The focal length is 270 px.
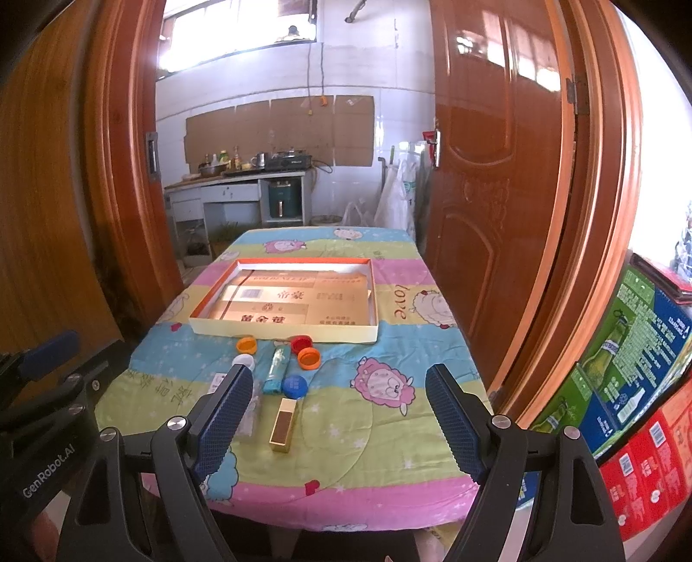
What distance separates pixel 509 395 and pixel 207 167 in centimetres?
229.3

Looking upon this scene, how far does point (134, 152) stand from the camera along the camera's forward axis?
0.305 m

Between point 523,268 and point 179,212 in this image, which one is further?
point 179,212

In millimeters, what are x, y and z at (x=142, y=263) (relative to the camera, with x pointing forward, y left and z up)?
(385, 364, 59)

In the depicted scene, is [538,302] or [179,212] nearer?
[538,302]

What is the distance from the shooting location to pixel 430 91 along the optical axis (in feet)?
5.658

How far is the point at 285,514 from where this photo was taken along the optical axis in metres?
0.178

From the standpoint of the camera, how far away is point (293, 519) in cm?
17.4

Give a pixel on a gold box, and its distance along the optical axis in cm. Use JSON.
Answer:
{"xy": [283, 424], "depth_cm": 24.8}

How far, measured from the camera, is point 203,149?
2.008m

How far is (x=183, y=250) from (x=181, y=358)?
2.180 m

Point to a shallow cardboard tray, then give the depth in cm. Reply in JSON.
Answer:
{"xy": [283, 333], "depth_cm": 37.7}

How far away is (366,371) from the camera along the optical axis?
0.335 meters

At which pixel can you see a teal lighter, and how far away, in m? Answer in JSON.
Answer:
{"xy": [277, 370], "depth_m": 0.321}

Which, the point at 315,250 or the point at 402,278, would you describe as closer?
the point at 402,278

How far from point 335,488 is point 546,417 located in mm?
654

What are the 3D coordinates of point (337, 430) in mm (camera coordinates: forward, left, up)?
(260, 5, -144)

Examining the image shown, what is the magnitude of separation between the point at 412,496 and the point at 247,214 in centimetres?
227.1

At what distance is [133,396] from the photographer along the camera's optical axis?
0.266 metres

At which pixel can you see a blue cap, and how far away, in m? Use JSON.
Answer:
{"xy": [294, 385], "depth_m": 0.298}

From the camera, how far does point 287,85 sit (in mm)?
1737
